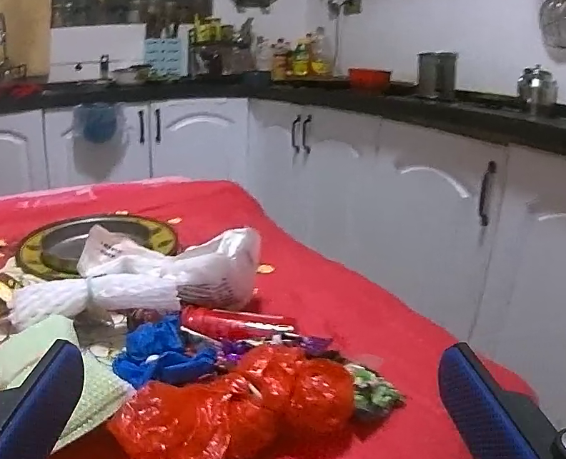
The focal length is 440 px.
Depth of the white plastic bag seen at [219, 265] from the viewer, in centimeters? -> About 34.2 cm.
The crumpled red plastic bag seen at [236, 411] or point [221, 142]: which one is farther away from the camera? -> Point [221, 142].
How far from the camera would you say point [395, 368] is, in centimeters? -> About 31.9 cm.
